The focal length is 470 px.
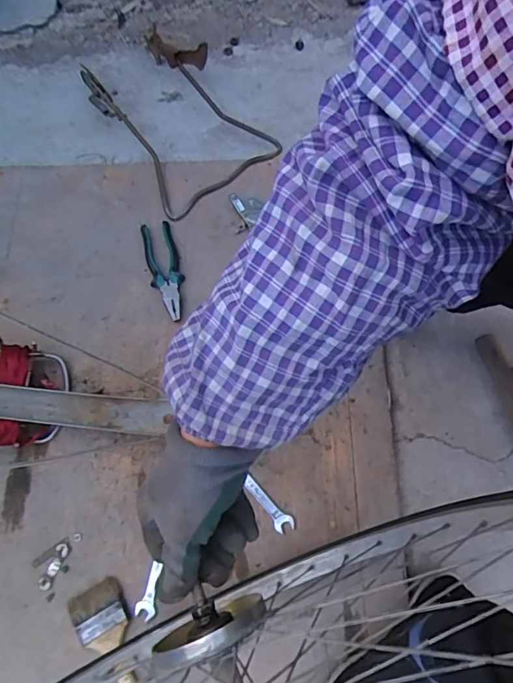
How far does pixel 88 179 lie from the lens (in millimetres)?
917

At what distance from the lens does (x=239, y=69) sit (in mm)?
1028

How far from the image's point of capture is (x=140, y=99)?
1.006 metres

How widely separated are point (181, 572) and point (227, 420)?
5.11 inches

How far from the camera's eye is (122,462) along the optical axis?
2.369 ft

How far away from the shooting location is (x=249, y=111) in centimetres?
97.7

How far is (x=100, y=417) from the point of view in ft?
2.272

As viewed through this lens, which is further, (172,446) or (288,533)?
(288,533)

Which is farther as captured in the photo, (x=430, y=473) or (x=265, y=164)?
(x=265, y=164)

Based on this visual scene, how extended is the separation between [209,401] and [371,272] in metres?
0.130

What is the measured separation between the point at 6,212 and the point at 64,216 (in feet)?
0.343

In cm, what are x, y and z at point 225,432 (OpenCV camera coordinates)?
(-2.0, 6.0, 30.7)

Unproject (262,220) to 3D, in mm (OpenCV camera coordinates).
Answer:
(4, -73, 279)

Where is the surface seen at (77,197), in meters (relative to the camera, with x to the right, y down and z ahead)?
(-0.345, -0.277, 0.896)

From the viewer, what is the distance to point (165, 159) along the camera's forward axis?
929mm

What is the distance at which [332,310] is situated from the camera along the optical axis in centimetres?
26.6

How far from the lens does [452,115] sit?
0.203m

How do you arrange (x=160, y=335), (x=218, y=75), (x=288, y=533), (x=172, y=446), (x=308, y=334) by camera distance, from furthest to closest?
1. (x=218, y=75)
2. (x=160, y=335)
3. (x=288, y=533)
4. (x=172, y=446)
5. (x=308, y=334)

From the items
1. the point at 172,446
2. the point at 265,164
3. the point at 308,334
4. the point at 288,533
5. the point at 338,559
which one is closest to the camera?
the point at 308,334

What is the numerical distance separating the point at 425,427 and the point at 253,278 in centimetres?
57.2

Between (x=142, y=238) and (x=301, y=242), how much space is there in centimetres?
64.9

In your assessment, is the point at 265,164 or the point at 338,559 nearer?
the point at 338,559

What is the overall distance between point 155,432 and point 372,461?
0.320 meters
